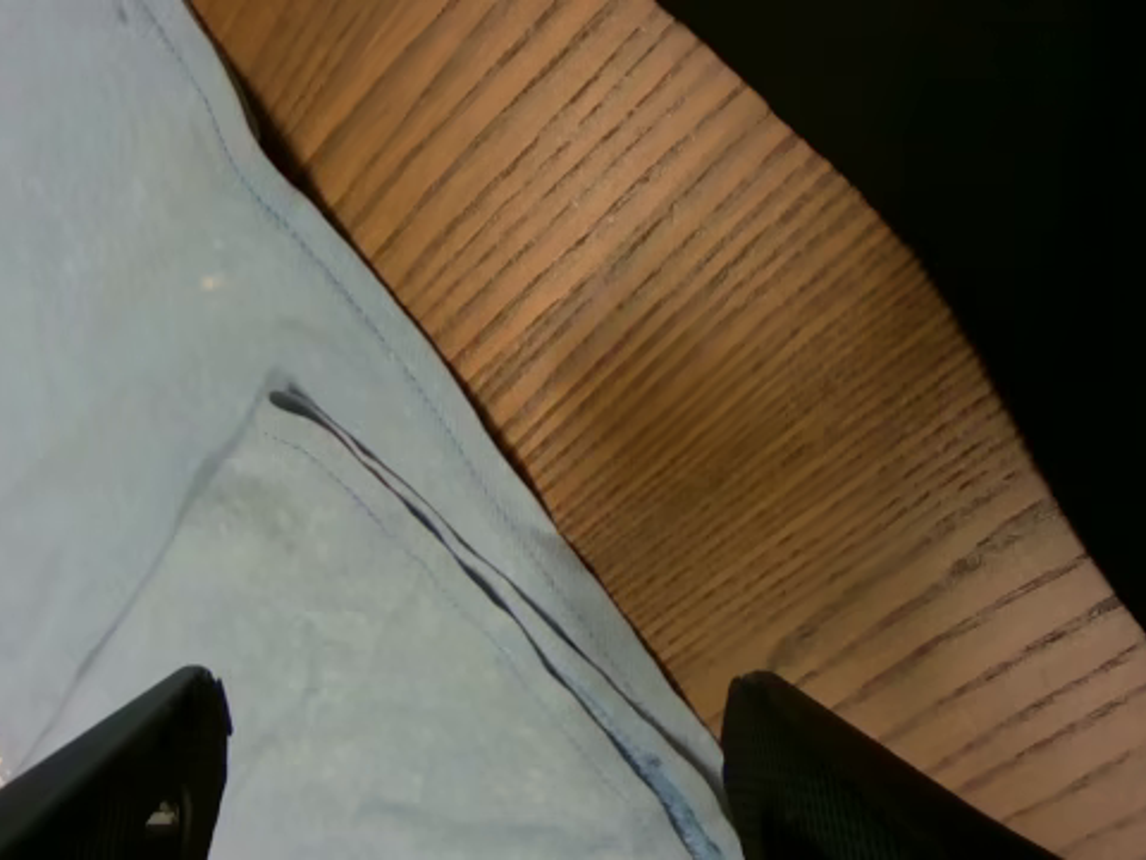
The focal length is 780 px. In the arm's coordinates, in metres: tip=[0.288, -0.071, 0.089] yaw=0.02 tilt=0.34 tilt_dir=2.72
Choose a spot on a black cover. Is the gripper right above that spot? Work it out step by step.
Black cover: at (1030, 120)
Spot straight below the gripper: (603, 464)
Gap right in the picture ≈ 0.075 m
Gap up in the picture ≈ 0.075 m
Picture right, in the arm's axes = (cos(yaw), sin(yaw)) = (cos(0.02), sin(0.02)) = (1.000, 0.020)
Picture up, in the arm's axes = (-sin(yaw), cos(yaw)) = (-0.020, 1.000)
Move = gap right × picture right + gap up × picture up = 0.075 × (1.000, 0.020) + 0.075 × (-0.020, 1.000) = (0.073, 0.076) m
New position = tip + move = (0.288, -0.071) + (0.073, 0.076) = (0.361, 0.005) m
Distance to move = √(0.073² + 0.076²) = 0.105 m
Lined up (within 0.02 m)? 0.105 ≥ 0.02, so no
